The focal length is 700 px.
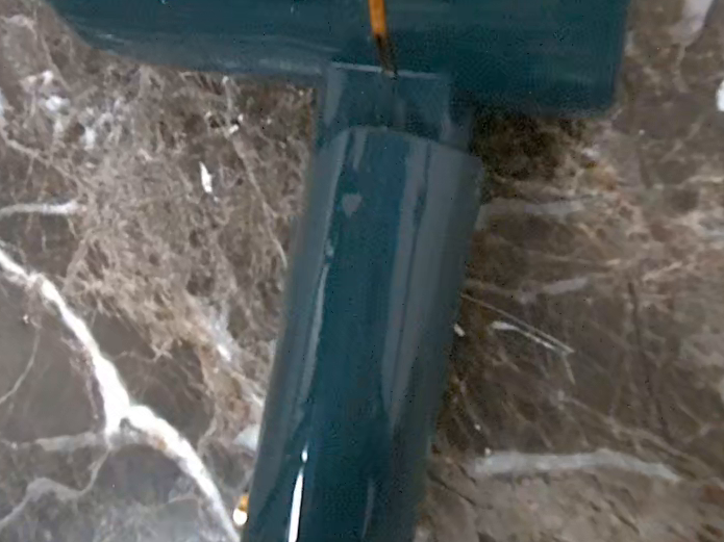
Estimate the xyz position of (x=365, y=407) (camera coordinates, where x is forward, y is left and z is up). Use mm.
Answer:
(116, -1, -21)

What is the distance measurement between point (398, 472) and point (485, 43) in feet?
0.226

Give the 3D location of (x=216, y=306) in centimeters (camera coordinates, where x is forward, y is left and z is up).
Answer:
(17.2, 3.5, -0.8)

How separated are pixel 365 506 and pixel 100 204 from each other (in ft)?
0.365

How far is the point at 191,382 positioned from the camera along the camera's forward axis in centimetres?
17.0

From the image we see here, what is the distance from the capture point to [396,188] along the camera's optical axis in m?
0.119

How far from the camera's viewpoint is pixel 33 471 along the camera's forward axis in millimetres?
178

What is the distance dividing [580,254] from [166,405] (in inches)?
4.06

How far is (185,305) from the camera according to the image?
174mm

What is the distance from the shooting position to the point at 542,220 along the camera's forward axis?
6.05 inches

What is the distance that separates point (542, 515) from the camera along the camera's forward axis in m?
0.143

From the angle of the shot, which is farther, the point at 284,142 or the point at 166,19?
the point at 284,142

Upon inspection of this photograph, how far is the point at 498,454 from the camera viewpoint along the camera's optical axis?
0.147 m

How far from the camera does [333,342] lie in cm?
11.7

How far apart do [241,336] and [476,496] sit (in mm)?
65

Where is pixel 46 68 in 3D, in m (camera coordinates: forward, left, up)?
(0.198, 0.086, 0.051)

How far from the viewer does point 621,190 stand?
150mm

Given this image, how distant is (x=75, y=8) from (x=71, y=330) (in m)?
0.076

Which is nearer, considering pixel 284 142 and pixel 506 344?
pixel 506 344

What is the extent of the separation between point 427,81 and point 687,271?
0.221 ft
